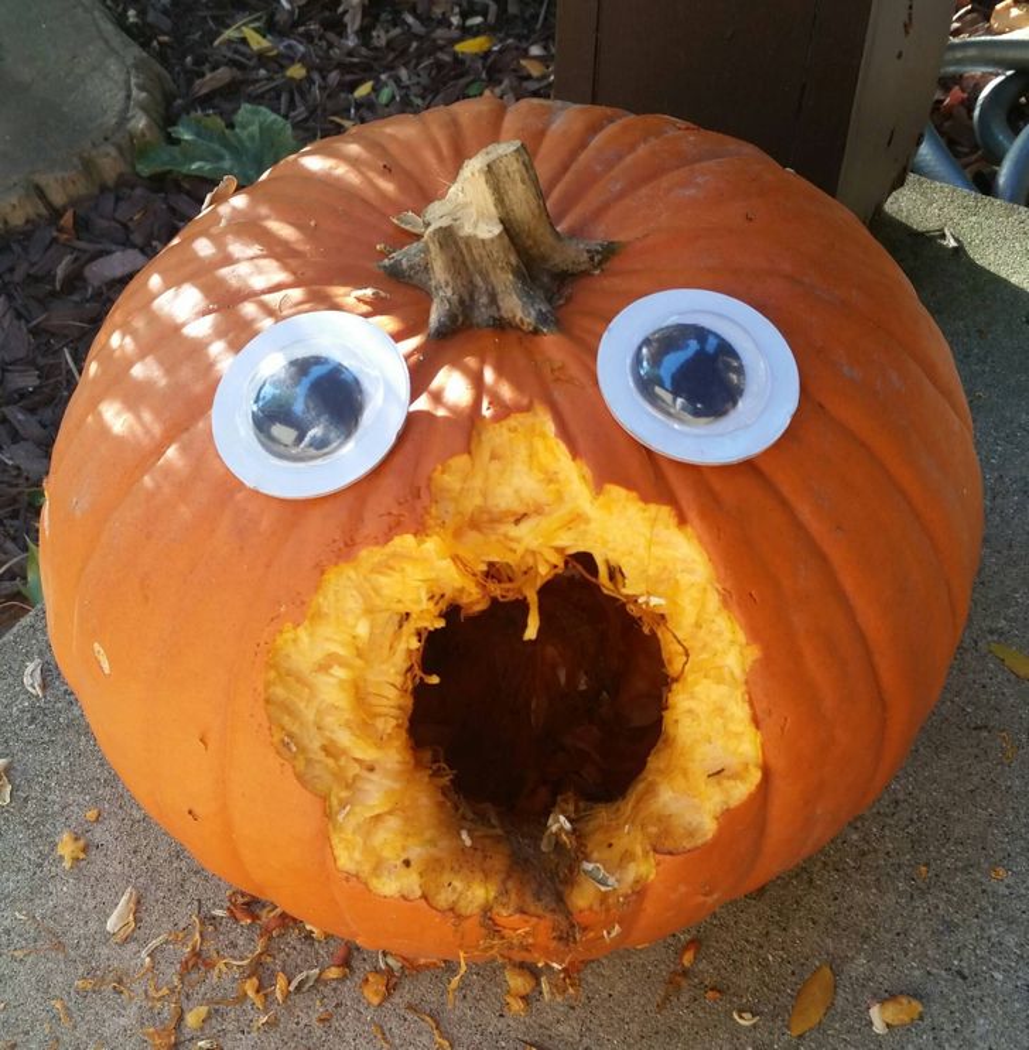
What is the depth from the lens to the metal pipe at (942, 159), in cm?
98.3
